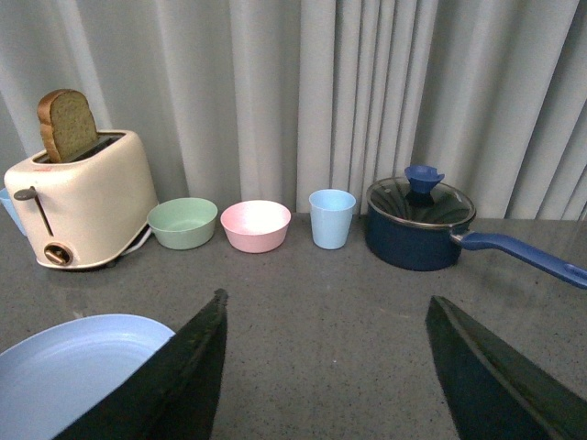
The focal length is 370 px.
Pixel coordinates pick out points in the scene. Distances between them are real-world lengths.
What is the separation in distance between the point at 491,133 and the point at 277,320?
498 millimetres

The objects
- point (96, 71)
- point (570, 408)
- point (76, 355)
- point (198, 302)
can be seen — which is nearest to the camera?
point (570, 408)

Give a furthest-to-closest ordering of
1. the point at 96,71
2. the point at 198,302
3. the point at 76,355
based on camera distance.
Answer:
the point at 96,71
the point at 198,302
the point at 76,355

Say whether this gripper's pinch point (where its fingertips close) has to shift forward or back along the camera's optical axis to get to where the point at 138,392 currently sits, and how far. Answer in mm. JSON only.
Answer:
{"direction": "back", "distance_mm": 36}

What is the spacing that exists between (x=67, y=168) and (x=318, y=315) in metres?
0.39

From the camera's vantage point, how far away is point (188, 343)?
7.8 centimetres

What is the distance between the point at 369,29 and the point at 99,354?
21.63 inches

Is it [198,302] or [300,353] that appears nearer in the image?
[300,353]

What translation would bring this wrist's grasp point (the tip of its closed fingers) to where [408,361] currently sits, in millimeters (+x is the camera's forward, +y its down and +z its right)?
(306, 131, 120)

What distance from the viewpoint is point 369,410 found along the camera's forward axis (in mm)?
358

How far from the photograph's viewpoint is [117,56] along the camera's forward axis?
0.59 metres

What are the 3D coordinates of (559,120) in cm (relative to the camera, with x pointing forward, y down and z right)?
(59.2, -17.0, 43.4)

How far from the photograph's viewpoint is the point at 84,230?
50.6 cm

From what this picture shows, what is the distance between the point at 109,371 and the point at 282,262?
10.86 inches

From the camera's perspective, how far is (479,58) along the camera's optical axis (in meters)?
0.55

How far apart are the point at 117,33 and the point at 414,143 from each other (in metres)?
0.53

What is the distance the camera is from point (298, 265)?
0.57 m

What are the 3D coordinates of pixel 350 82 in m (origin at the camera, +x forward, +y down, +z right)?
(0.567, -0.222, 0.089)

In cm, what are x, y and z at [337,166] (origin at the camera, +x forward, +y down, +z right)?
(65.6, -10.4, 7.7)

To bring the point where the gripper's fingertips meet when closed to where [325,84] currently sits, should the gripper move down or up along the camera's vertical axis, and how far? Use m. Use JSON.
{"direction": "up", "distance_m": 0.241}

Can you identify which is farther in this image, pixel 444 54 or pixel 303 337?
pixel 444 54

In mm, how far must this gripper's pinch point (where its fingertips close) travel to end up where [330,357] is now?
339

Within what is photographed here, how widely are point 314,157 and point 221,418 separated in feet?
1.44

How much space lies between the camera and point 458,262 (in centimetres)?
57.4

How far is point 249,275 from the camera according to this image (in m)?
0.55

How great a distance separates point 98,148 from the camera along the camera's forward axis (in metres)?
0.58

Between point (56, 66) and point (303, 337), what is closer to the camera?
point (303, 337)
